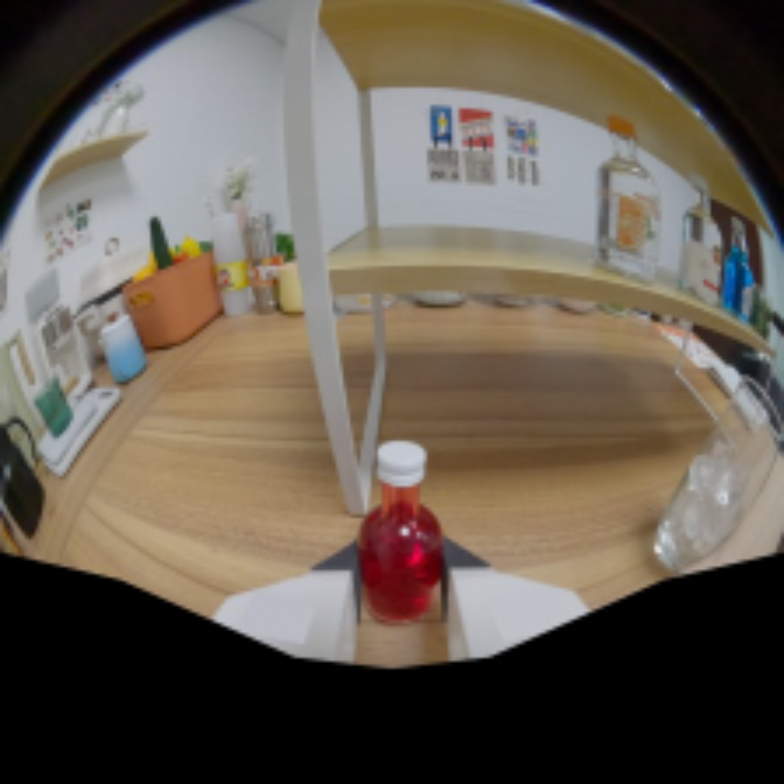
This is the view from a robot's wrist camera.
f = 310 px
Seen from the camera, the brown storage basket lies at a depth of 42.1 cm.
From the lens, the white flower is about 89.1 cm away.
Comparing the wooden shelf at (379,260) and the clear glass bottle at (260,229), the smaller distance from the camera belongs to the wooden shelf.
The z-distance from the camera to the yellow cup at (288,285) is 48.9 cm.
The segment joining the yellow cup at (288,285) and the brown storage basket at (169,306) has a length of 22.9 cm.
